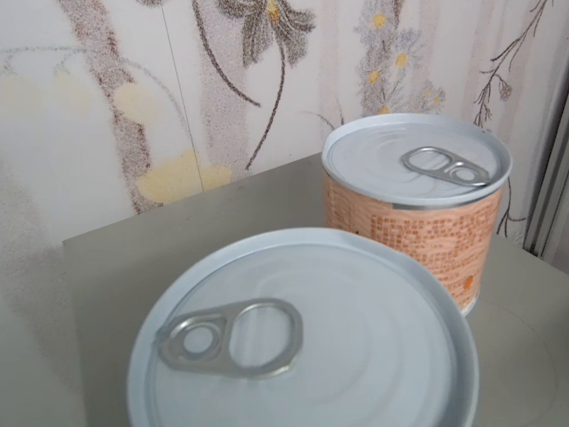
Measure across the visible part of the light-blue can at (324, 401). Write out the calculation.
Physical span ~ 6.6 cm
Opposite edges: (128, 401), (476, 401)
Span in the image = 476 - 128 = 348 px
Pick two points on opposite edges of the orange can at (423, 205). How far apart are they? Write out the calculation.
Physical span ~ 6.5 cm
Opposite edges: (324, 180), (494, 224)
Span in the image = sqrt((494 - 324)**2 + (224 - 180)**2) = 176 px
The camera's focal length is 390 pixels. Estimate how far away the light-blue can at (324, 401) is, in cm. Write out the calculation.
Distance from the camera = focal length * physical span / span in the image = 390 * 6.6 / 348 = 7.4 cm
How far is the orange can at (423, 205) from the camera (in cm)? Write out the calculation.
Distance from the camera = focal length * physical span / span in the image = 390 * 6.5 / 176 = 14.4 cm
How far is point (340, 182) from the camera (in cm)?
14.3
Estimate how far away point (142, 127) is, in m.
0.337
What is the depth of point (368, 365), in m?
0.080
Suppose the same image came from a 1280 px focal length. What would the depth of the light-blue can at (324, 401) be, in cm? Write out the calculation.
Distance from the camera = focal length * physical span / span in the image = 1280 * 6.6 / 348 = 24.3 cm
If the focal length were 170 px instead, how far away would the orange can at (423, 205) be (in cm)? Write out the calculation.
Distance from the camera = focal length * physical span / span in the image = 170 * 6.5 / 176 = 6.3 cm
